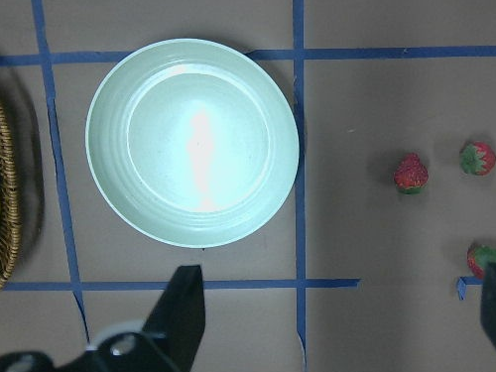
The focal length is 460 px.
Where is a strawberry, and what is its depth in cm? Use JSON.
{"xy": [410, 177], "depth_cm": 43.6}
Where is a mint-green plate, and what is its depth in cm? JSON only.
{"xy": [191, 139], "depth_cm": 44.8}
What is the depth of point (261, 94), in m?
0.432
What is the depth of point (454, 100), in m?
0.446
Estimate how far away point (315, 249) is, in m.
0.483
